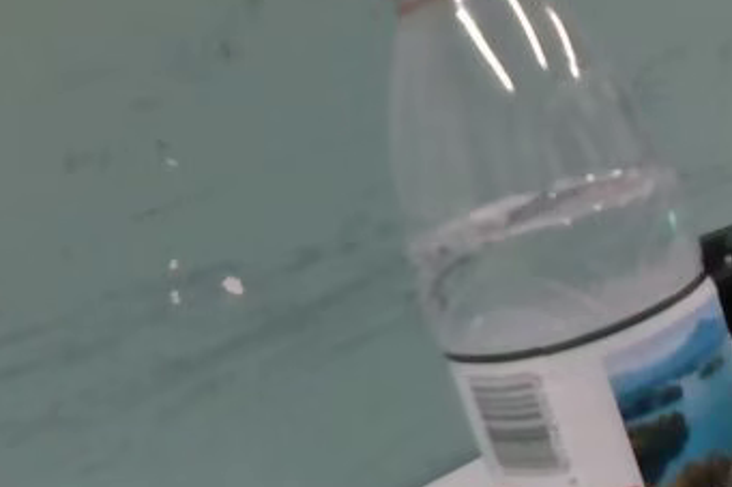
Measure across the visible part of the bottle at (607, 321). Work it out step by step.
True span: about 6.1 cm
Endpoints: (454, 377), (710, 285)
Span in the image = sqrt((710 - 454)^2 + (377 - 285)^2) = 272 px
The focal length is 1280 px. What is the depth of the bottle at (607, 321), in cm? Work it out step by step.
Depth = focal length * true span / span in the image = 1280 * 6.1 / 272 = 28.7 cm
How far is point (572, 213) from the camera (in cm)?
27.5
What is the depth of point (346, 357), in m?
0.59
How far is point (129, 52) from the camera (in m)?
0.53
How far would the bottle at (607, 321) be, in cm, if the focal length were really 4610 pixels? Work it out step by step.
Depth = focal length * true span / span in the image = 4610 * 6.1 / 272 = 103.4 cm
